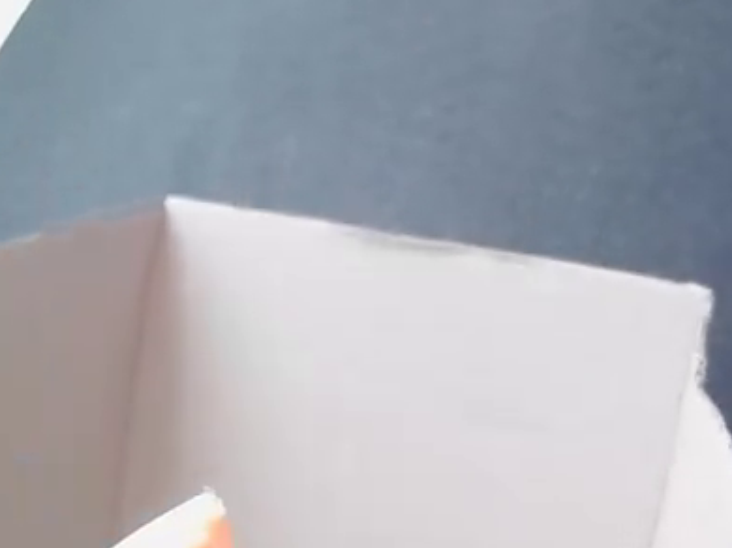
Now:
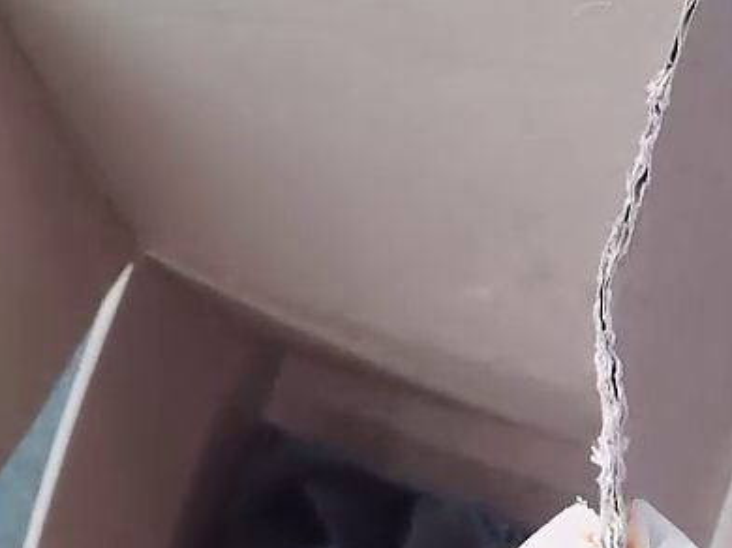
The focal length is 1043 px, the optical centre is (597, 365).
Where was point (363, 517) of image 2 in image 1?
out of view
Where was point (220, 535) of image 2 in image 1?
out of view
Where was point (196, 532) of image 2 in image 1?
out of view
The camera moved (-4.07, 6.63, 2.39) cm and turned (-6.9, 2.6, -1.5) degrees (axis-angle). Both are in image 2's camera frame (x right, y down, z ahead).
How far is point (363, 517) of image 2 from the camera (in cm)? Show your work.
Match in image 1: out of view, so can't triangulate
Estimated depth ≈ 28.6 cm
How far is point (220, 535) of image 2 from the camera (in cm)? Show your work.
Match in image 1: out of view, so can't triangulate
Estimated depth ≈ 29.3 cm
